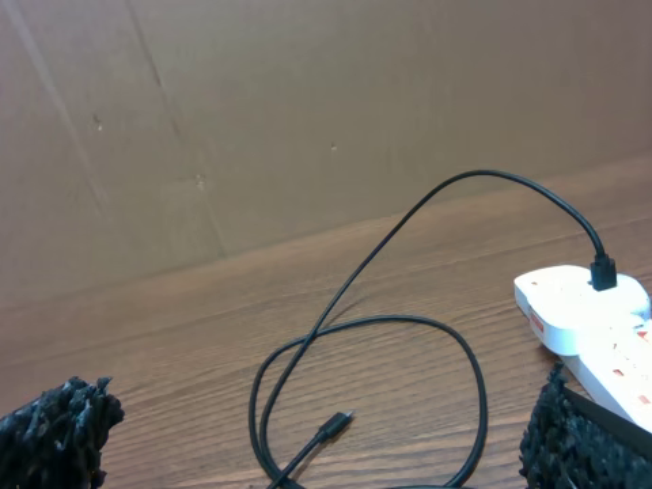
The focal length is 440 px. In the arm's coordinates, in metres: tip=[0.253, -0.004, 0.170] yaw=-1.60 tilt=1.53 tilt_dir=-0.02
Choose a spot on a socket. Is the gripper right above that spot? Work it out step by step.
Socket: at (632, 341)
Where the gripper would land: below the image
Gap right in the image ≈ 0.166 m
Gap up in the image ≈ 0.158 m
Image right, in the arm's axes = (cos(yaw), sin(yaw)) = (cos(-1.60), sin(-1.60)) = (-0.029, -1.000)
Image up, in the arm's axes = (-sin(yaw), cos(yaw)) = (1.000, -0.029)
Move = gap right · image right + gap up · image up = 0.166 · (-0.029, -1.000) + 0.158 · (1.000, -0.029) = (0.153, -0.171) m
Goal = tip + move = (0.253, -0.004) + (0.153, -0.171) = (0.406, -0.175) m
Distance to move = √(0.153² + (-0.171)²) = 0.229 m
Lined up (within 0.02 m)? 0.229 ≥ 0.02, so no
